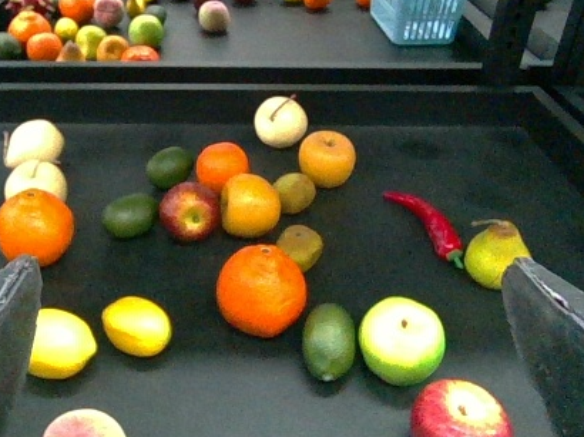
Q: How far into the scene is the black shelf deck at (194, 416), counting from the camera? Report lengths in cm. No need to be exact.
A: 54 cm
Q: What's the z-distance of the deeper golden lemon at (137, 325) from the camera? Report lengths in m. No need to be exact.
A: 0.58 m
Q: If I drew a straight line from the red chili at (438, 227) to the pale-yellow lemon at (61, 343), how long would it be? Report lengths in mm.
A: 481 mm
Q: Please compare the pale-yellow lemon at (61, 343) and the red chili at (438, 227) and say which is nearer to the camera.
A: The pale-yellow lemon
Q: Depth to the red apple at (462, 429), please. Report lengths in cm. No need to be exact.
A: 45 cm
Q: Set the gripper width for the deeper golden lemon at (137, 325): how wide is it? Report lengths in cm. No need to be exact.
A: 7 cm
